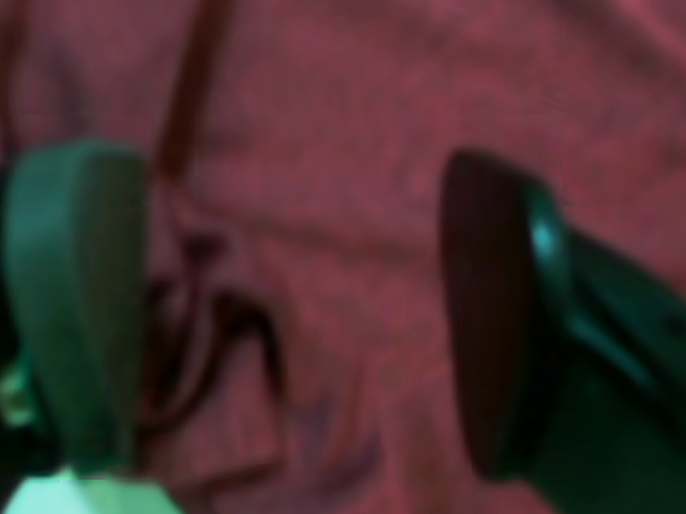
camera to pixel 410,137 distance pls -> 17.2cm
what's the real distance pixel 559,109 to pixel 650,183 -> 2.7cm
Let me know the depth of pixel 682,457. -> 6.8cm
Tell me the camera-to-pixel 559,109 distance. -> 17.9cm
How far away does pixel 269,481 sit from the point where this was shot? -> 16.2cm
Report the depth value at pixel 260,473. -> 16.2cm
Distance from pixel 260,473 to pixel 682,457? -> 10.8cm
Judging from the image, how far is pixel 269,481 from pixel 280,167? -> 6.6cm
